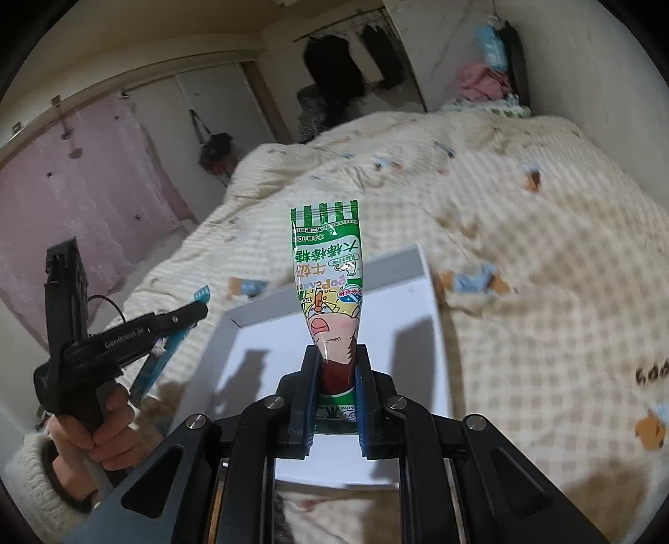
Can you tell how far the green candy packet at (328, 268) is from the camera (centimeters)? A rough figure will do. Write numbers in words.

Twelve centimetres.

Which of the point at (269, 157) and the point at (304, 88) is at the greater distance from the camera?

The point at (304, 88).

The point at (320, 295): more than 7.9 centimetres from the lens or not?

Yep.

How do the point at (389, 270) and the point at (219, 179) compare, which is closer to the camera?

The point at (389, 270).

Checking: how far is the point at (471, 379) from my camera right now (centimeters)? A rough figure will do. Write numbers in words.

Fifteen centimetres.

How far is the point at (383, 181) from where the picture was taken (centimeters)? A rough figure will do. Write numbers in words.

Forty-seven centimetres.

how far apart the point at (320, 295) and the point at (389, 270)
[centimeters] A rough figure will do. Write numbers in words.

Fourteen centimetres.

